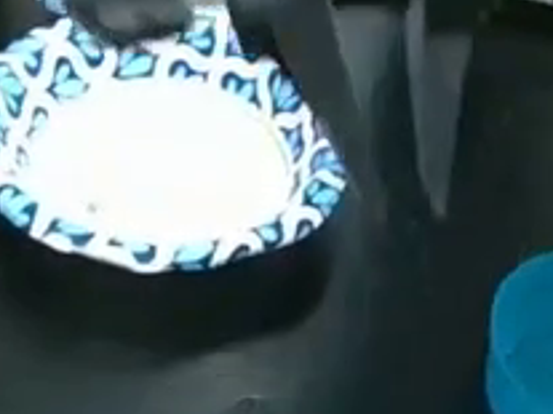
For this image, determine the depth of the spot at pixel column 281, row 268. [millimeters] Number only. 438
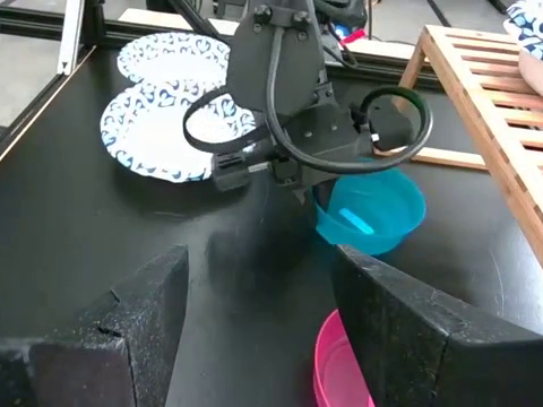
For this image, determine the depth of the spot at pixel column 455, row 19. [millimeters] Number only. 3341
